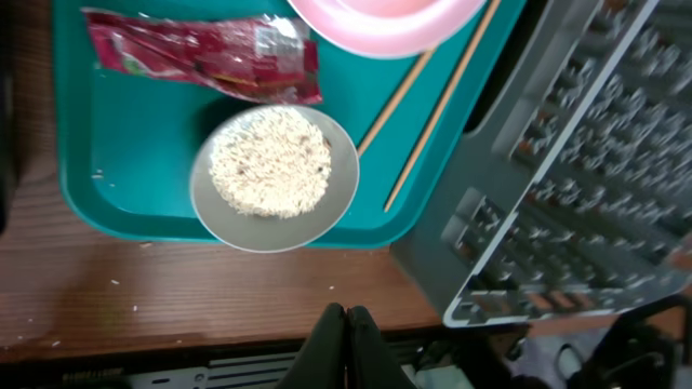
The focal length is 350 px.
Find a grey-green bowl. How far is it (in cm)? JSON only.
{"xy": [274, 177], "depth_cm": 27.6}
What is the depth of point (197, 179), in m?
0.236
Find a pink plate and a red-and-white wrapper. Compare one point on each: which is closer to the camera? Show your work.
Pink plate: pixel (385, 22), depth ~ 24.8 cm
Red-and-white wrapper: pixel (205, 53), depth ~ 21.8 cm
Compare the depths: 21.8 < 24.8
Closer: red-and-white wrapper
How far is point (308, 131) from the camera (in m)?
0.277
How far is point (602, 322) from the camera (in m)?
0.783
